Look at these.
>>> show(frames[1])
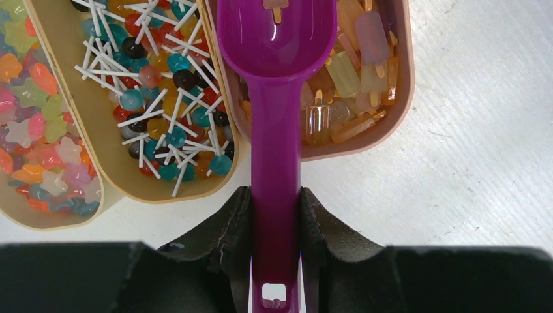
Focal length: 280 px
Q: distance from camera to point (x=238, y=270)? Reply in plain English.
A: About 8 cm.
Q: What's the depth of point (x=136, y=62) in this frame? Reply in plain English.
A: I'd estimate 19 cm.
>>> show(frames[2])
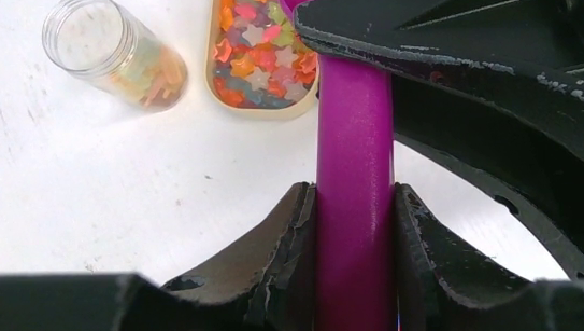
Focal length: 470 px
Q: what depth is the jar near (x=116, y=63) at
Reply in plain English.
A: The depth is 36 cm.
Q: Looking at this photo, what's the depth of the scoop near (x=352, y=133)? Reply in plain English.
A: I'd estimate 13 cm.
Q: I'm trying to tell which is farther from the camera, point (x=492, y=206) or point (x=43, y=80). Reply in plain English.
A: Probably point (x=43, y=80).
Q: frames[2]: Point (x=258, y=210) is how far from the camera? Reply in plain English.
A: It's about 44 cm away.
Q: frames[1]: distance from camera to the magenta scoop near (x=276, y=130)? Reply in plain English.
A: It's 12 cm away.
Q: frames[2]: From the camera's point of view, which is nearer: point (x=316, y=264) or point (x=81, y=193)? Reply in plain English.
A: The closer one is point (x=316, y=264).
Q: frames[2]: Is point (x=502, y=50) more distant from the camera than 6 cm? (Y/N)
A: Y
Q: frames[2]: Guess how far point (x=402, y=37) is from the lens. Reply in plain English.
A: Estimated at 13 cm.
